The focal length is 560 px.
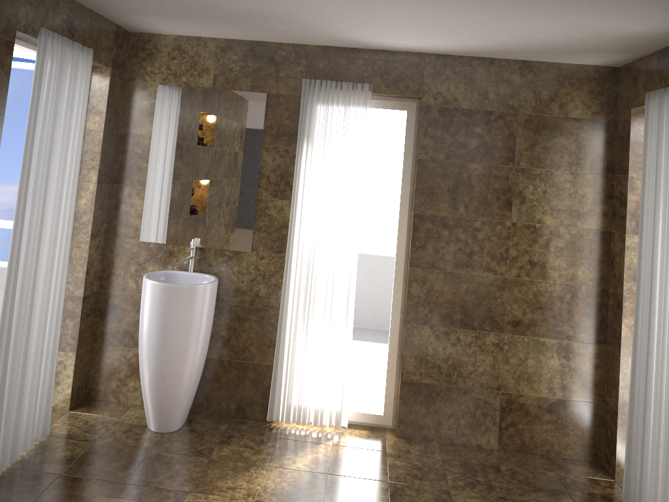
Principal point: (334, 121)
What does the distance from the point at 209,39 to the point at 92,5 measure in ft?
2.69

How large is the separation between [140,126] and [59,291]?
1.17 m

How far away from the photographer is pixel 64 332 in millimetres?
3609

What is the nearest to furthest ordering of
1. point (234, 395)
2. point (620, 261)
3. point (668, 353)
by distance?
point (668, 353), point (620, 261), point (234, 395)

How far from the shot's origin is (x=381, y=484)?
9.98 ft

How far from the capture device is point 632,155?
136 inches

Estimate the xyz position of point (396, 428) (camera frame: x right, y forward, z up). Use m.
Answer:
(0.40, 3.61, -1.96)

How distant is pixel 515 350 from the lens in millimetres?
3599

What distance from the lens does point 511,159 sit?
3710 millimetres

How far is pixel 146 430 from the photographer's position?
3.41 meters

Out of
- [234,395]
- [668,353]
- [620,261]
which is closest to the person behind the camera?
[668,353]

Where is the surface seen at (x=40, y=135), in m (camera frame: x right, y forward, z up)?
(-1.54, 2.95, -0.08)

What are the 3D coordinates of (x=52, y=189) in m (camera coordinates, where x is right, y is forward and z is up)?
(-1.55, 3.11, -0.38)

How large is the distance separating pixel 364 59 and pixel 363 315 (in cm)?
347

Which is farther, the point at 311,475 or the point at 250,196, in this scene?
the point at 250,196

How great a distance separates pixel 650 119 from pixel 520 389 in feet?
6.10

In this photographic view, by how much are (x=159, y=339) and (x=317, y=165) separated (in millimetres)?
1414

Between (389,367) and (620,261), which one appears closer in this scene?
(620,261)

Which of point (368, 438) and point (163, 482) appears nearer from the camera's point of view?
point (163, 482)

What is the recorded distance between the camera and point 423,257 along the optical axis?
3.69m

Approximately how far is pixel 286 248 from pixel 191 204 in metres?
0.71

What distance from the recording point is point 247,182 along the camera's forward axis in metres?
3.81

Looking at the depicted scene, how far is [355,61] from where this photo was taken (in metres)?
3.84
